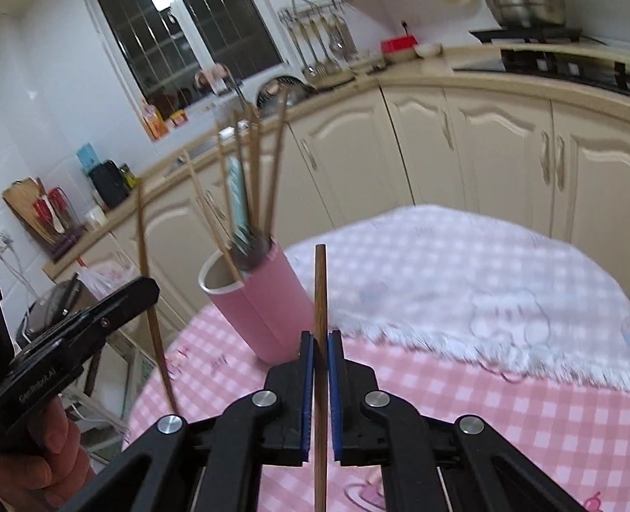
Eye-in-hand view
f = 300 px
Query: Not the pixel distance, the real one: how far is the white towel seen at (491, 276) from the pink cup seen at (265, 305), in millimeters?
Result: 220
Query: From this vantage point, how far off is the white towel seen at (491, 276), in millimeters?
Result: 268
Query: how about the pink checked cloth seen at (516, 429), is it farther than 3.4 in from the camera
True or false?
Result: True
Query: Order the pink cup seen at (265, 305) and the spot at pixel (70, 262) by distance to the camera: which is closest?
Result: pink cup seen at (265, 305)
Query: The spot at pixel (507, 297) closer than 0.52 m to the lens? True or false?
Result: True
